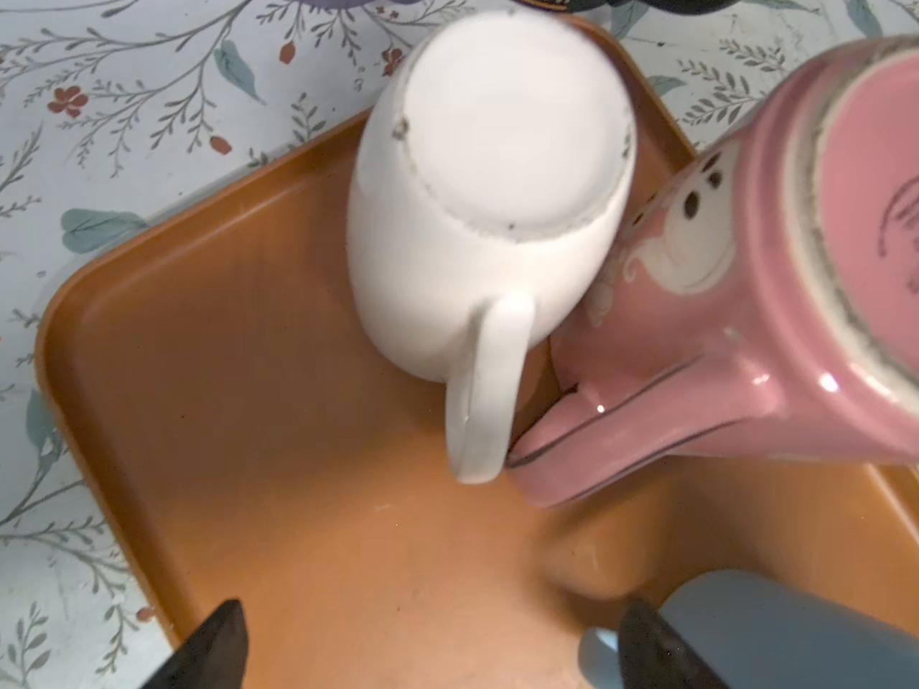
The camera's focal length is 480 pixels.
1. If I nudge the mug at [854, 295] horizontally to decrease its separation from the gripper, does it move left or right?
[A] left [B] right
A
2. Seen from the wrist camera, should the robot steer its gripper left or right to retreat from the mug?
[A] right [B] left
B
3. If this photo were printed and then turned round through a full circle, which side would the orange tray at [255, 442] be on, left or right?
[A] left [B] right
A
